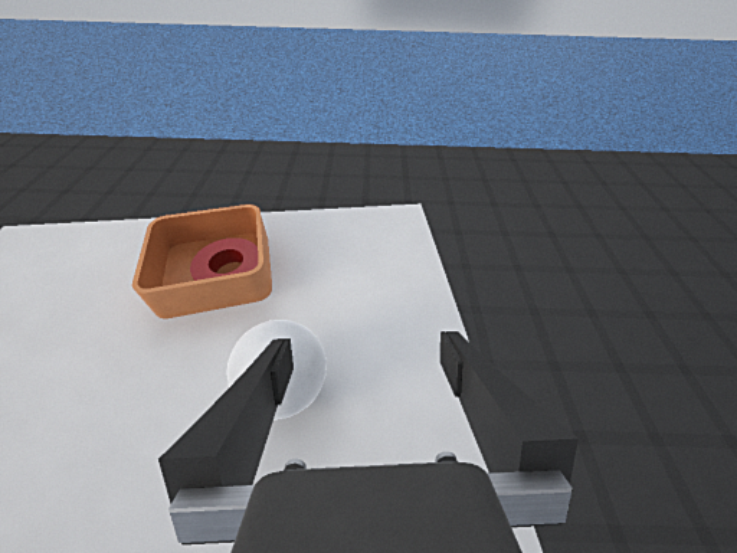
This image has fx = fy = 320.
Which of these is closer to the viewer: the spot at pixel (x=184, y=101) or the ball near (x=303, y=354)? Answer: The ball near (x=303, y=354) is nearer.
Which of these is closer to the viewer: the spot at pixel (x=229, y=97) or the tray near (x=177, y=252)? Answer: The tray near (x=177, y=252) is nearer.
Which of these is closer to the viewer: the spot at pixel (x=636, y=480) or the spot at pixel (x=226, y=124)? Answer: The spot at pixel (x=636, y=480) is nearer.
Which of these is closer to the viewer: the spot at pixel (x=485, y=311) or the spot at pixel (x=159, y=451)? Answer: The spot at pixel (x=159, y=451) is nearer.
